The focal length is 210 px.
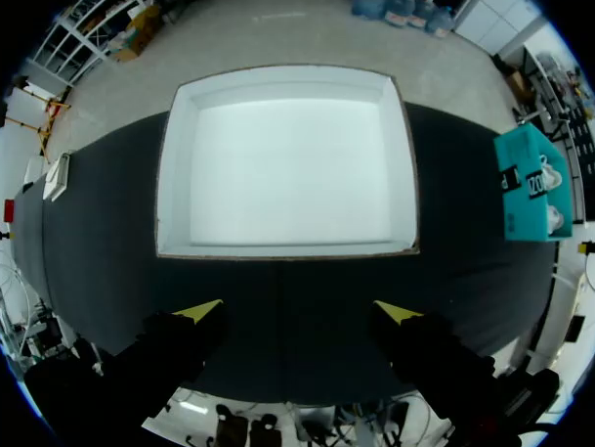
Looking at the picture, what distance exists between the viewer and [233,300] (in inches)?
13.78

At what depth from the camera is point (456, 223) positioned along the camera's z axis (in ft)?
1.132

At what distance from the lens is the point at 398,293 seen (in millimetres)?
345

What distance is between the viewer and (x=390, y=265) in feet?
1.136

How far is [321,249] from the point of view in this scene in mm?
311

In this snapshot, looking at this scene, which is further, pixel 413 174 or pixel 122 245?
pixel 122 245

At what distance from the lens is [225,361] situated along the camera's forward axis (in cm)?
34.9

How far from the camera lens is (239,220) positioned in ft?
1.150

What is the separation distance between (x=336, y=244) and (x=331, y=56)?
43.1cm

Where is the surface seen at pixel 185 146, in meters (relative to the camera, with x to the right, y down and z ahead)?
(-0.206, -0.142, 0.319)

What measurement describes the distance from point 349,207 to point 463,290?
34.4 centimetres

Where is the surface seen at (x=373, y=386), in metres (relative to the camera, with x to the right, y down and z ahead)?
(0.176, 0.377, 0.343)

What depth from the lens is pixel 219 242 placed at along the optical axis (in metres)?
0.350

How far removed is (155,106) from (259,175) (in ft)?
1.178

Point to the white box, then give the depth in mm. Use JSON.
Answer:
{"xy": [290, 162], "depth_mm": 351}

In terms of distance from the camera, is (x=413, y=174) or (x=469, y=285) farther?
(x=469, y=285)

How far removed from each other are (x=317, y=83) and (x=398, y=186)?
0.743ft
